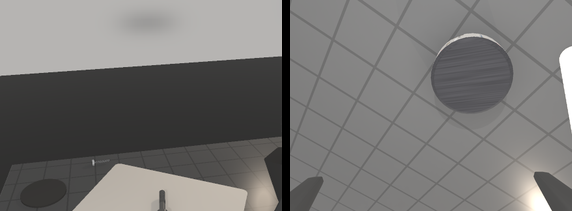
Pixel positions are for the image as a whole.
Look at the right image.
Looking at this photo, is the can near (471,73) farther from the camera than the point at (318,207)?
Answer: no
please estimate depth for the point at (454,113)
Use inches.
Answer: 10.4 inches
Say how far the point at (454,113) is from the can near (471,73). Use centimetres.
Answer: 7.7 centimetres
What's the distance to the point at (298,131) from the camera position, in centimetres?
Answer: 31.7 centimetres
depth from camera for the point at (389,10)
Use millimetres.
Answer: 216 millimetres
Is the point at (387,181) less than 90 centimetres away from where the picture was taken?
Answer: yes
